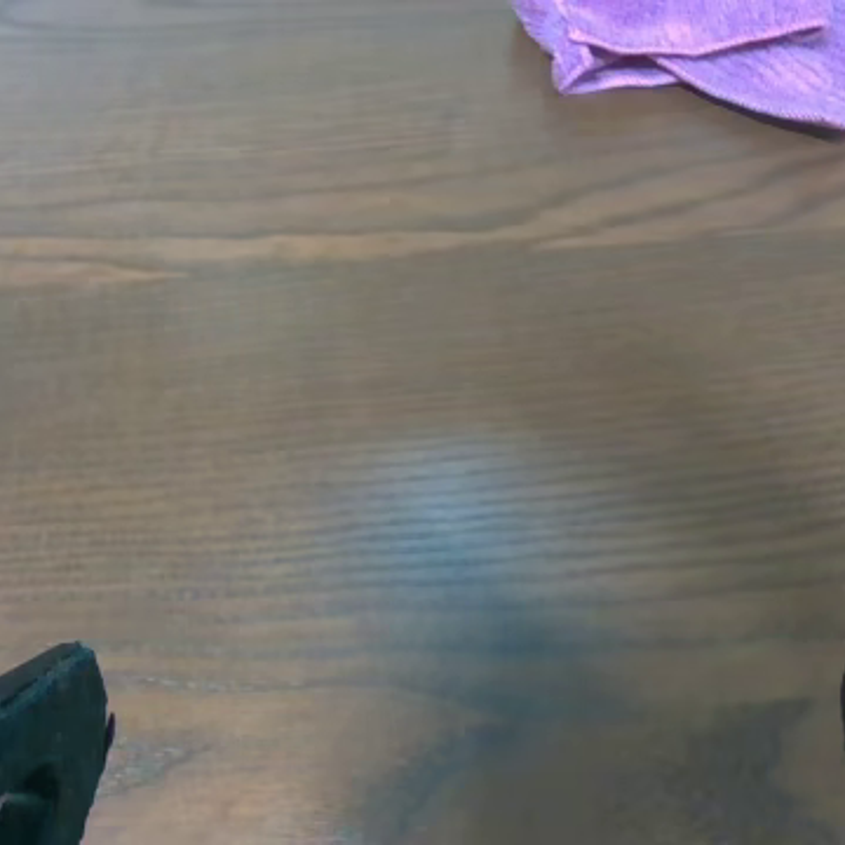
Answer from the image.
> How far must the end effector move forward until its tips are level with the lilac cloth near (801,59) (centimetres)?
Around 32.6 centimetres forward.
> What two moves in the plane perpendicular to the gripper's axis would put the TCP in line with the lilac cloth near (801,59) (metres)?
It's 0.160 metres right and 0.078 metres up in the gripper's frame.
